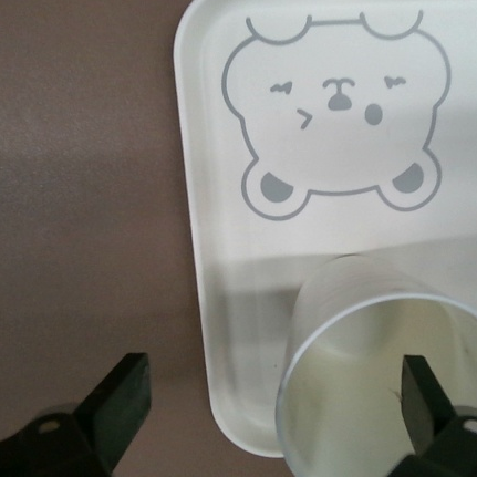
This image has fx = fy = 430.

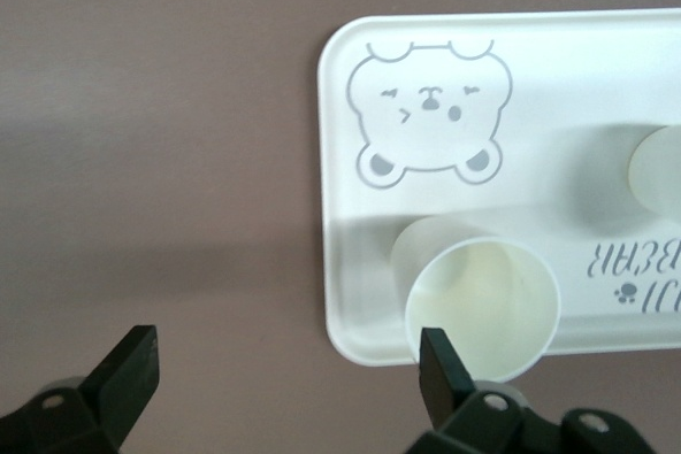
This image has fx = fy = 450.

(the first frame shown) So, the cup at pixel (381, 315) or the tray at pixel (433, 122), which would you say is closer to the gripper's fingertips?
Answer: the cup
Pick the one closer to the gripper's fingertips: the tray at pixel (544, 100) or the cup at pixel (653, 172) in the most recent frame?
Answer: the tray
